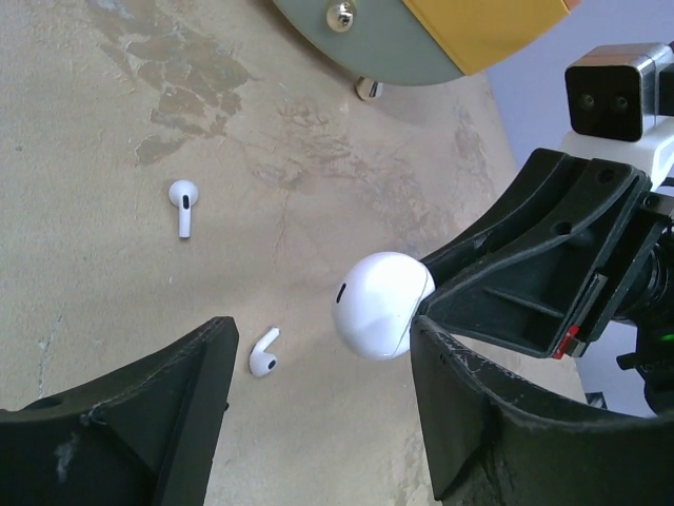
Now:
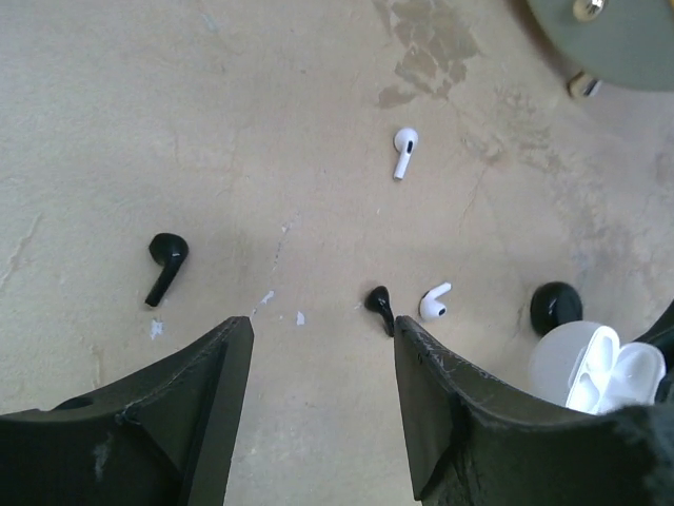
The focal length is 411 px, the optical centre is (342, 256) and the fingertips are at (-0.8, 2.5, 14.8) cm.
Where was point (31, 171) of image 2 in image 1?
out of view
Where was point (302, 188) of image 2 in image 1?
[57, 287]
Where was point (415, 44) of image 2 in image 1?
[170, 84]
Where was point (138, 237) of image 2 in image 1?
out of view
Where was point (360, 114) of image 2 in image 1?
[117, 178]
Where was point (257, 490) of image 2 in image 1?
out of view
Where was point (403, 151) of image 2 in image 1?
[180, 207]
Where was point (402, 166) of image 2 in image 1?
[184, 223]
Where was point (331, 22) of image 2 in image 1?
[45, 81]
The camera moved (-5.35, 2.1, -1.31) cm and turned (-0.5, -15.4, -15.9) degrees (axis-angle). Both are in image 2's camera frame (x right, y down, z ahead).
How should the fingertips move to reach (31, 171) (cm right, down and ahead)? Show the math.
In image 1: out of view, so can't triangulate
Estimated depth ≈ 16.1 cm
Right of the camera ≈ -12.4 cm
Down from the camera ≈ -3.4 cm
Offset = (right, down, depth) - fingertips = (-12.4, -3.4, 16.1) - (-0.8, 2.5, 14.8) = (-11.6, -5.9, 1.3) cm
Between the fingers? no
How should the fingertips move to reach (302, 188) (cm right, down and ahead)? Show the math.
In image 1: (57, 287)
Lens distortion: small
Corrected for the turn = (57, 287) rotated by (0.5, 15.4, 15.9) degrees = (199, 225)
Disparity in x = 199 - 302 = -103 px
Pixels from centre = 199 - 342 = -143 px
Depth = (focal length × move right - pixels from centre × move ahead) / disparity = (411 × (-5.35) - (-143) × (-1.31)) / (-103) = (-2198.85 - 187.33) / (-103) = -2386.18 / (-103) = 23.2 cm
Right of the camera = (x - centre x) × depth / focal length = (302 - 342) × 23.2 / 411 = -2.3 cm
Down from the camera = (y - centre y) × depth / focal length = (188 - 256) × 23.2 / 411 = -3.8 cm
Offset = (right, down, depth) - fingertips = (-2.3, -3.8, 23.2) - (-0.8, 2.5, 14.8) = (-1.5, -6.3, 8.4) cm
Between the fingers? no
